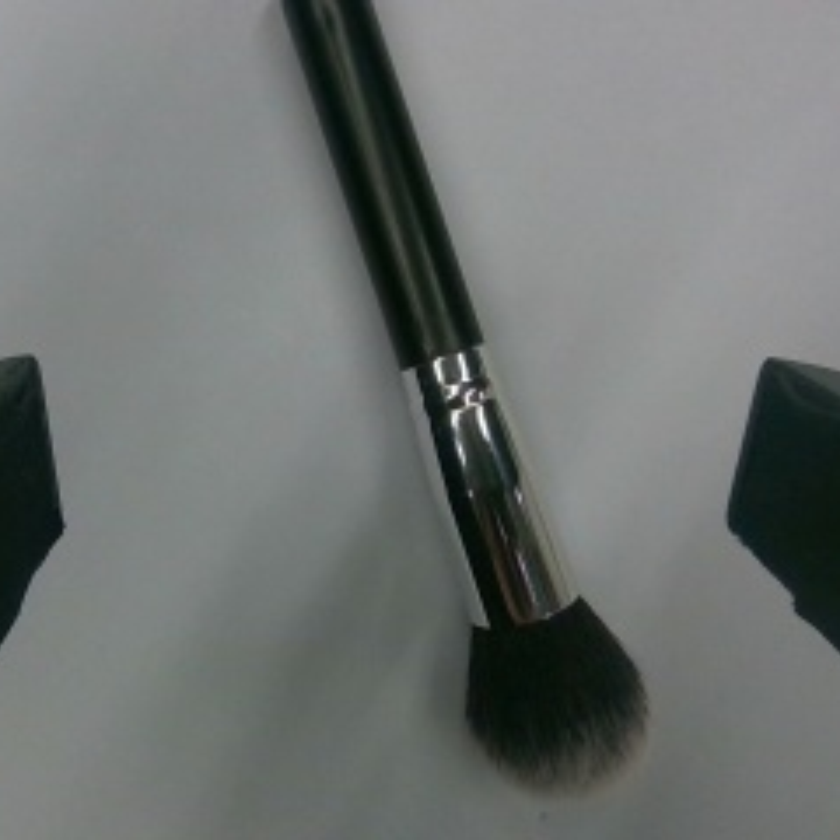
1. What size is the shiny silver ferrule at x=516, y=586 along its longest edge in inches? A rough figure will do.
2
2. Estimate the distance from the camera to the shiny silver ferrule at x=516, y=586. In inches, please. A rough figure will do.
6
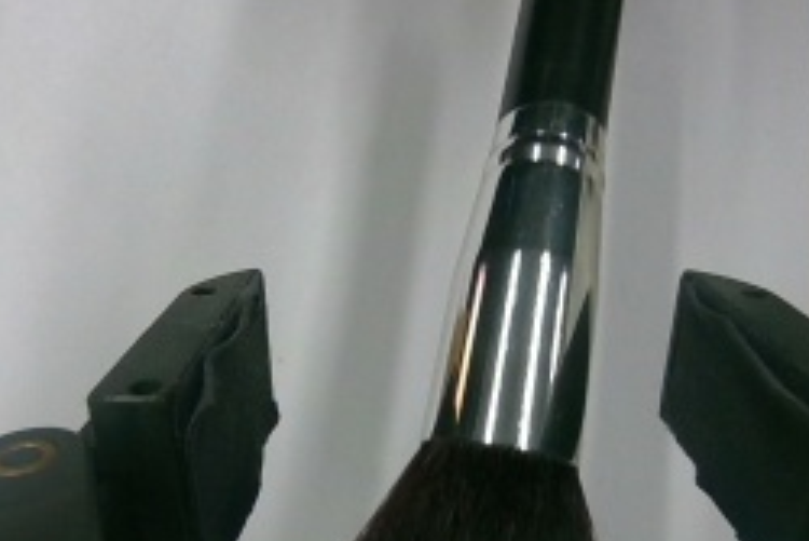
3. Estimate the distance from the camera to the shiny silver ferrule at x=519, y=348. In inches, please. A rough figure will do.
4
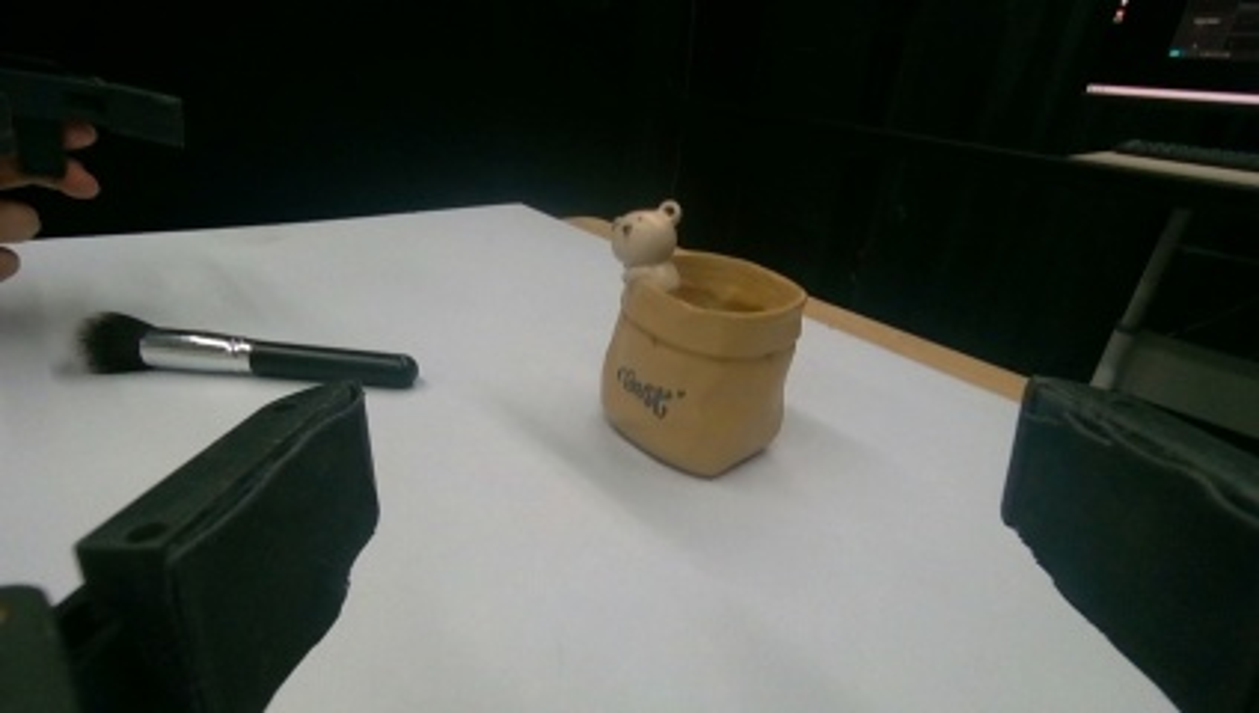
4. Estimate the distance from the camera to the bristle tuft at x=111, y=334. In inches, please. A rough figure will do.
12
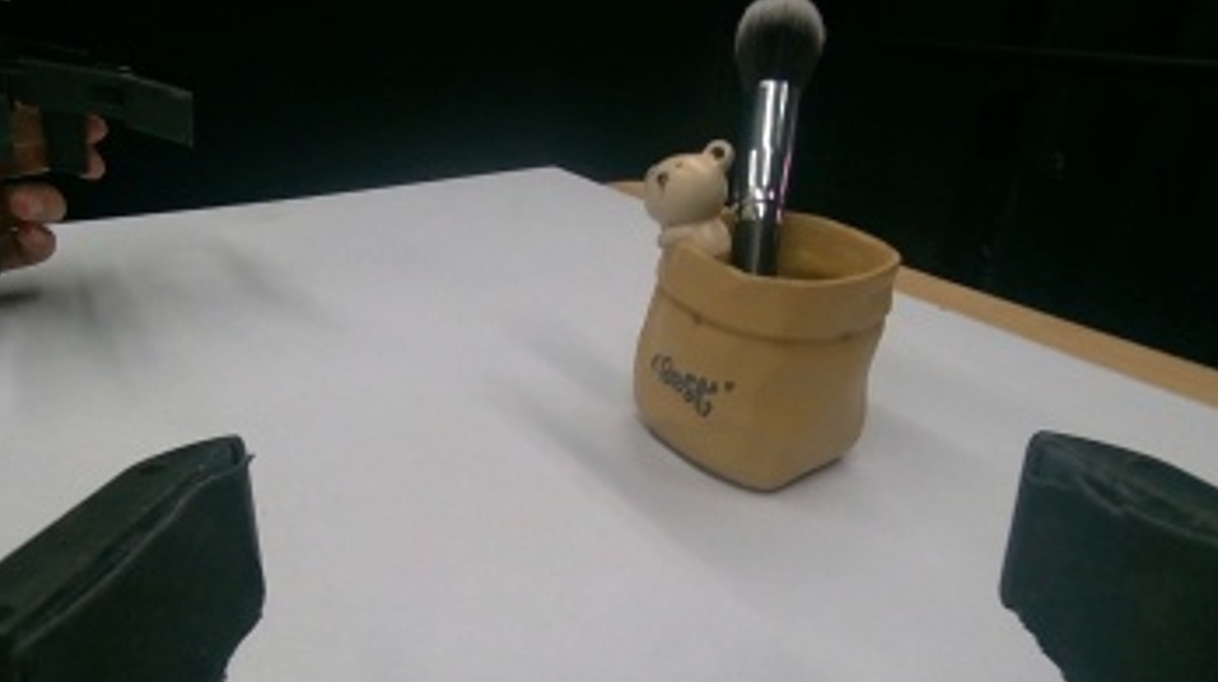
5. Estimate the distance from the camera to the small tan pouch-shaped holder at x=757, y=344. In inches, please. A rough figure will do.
9
